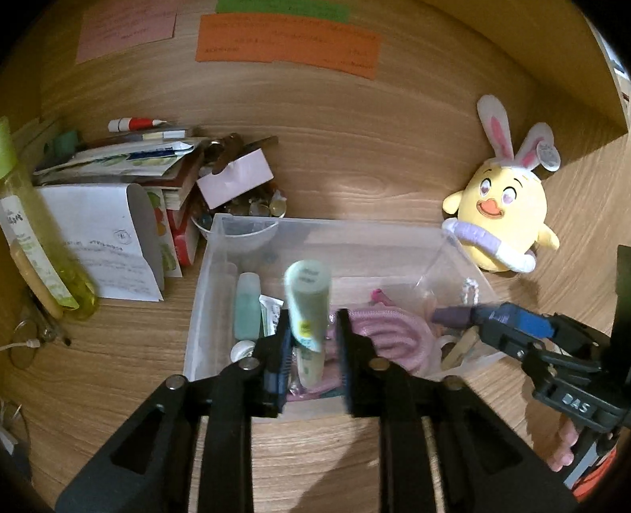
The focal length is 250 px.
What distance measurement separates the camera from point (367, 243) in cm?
24.9

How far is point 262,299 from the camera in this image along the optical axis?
217 mm

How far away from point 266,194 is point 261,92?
0.398ft

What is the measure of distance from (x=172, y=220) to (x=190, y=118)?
12.9cm

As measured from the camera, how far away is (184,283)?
0.774 feet

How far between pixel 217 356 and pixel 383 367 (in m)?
0.12

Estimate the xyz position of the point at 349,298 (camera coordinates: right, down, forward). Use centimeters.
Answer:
(3.6, 4.5, 25.8)

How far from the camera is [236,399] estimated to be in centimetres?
6.2

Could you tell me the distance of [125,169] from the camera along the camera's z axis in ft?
0.45

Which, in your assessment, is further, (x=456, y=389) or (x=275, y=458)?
(x=275, y=458)

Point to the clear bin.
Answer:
[221,253]

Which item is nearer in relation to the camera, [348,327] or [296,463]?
[348,327]

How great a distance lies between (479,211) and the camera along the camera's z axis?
297 millimetres

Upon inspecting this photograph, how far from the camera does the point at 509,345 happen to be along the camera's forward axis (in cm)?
11.9

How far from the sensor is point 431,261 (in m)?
0.29

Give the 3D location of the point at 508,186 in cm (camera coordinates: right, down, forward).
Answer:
(27.2, -9.9, 25.6)

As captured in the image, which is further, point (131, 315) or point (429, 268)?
point (429, 268)

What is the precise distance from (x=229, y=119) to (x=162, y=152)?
11.0 cm

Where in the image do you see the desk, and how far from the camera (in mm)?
[116,356], 156 mm
